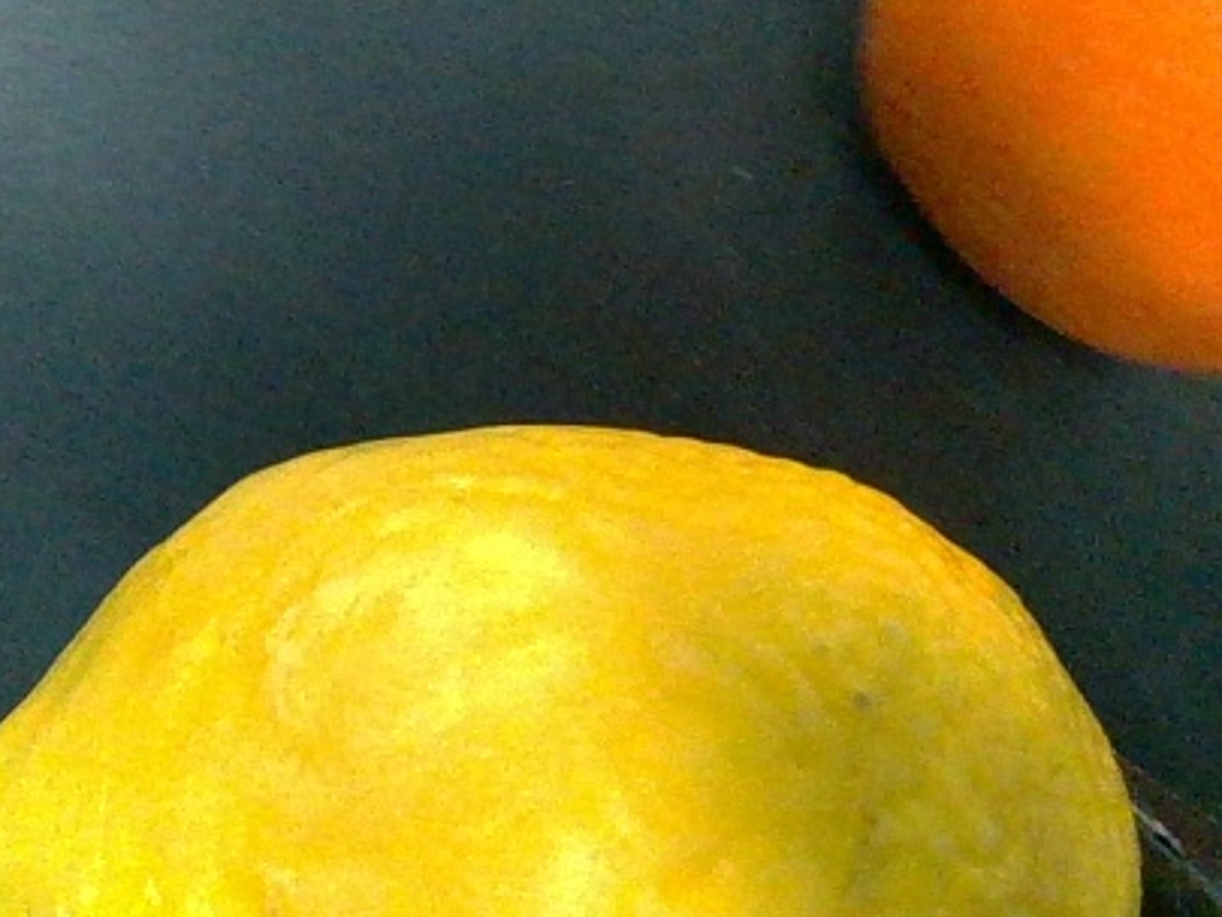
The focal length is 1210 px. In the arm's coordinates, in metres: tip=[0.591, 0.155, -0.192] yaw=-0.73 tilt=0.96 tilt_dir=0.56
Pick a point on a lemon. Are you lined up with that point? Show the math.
Lemon: at (532, 828)
Spot straight below the gripper: (571, 793)
Gap right in the picture ≈ -0.020 m
Gap up in the picture ≈ -0.008 m
Picture right, in the arm's axes = (cos(yaw), sin(yaw)) = (cos(-0.73), sin(-0.73)) = (0.745, -0.667)
Picture up, in the arm's axes = (-sin(yaw), cos(yaw)) = (0.667, 0.745)
Move = gap right × picture right + gap up × picture up = -0.020 × (0.745, -0.667) + (-0.008) × (0.667, 0.745) = (-0.020, 0.007) m
New position = tip + move = (0.591, 0.155) + (-0.020, 0.007) = (0.571, 0.162) m
Length of the move = √((-0.020)² + 0.007²) = 0.021 m
Lined up (within 0.02 m)? 0.021 ≥ 0.02, so no
